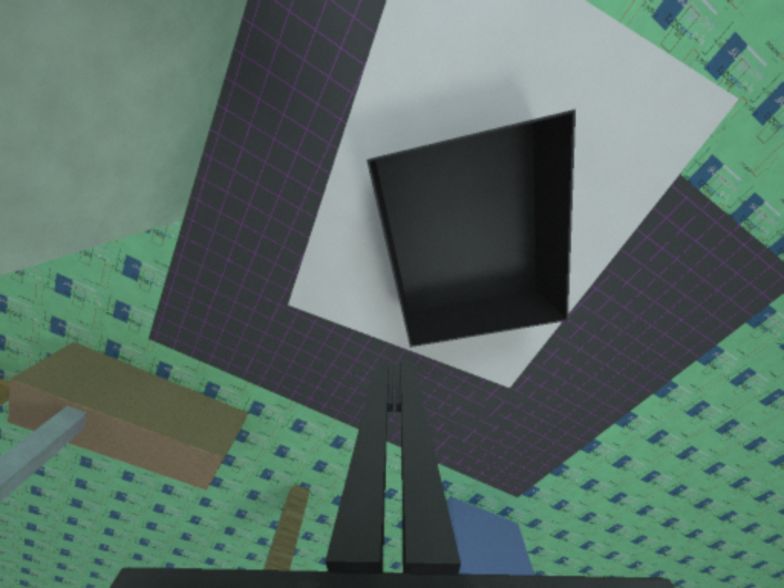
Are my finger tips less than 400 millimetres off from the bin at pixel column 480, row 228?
Yes.

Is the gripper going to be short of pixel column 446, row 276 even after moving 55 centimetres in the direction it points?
No.

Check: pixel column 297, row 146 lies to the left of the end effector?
Yes.

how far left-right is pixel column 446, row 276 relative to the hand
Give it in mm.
67 right

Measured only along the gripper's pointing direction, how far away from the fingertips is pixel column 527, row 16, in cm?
26.8

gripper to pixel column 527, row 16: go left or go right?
right

